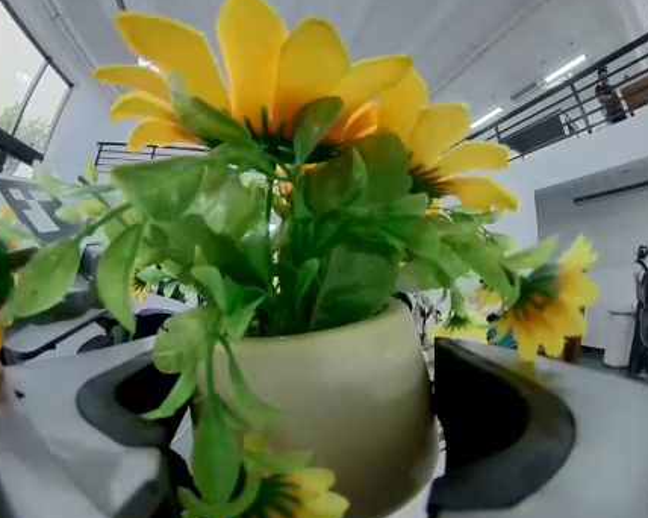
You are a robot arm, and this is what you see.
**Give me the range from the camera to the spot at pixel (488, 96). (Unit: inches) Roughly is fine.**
151

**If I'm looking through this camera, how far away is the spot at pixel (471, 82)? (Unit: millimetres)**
3619

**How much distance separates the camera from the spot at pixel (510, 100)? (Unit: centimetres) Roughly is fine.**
362

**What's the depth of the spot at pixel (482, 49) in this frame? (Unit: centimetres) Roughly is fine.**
277

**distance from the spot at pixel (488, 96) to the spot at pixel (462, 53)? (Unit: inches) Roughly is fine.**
55

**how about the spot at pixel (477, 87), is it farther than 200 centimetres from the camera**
Yes.

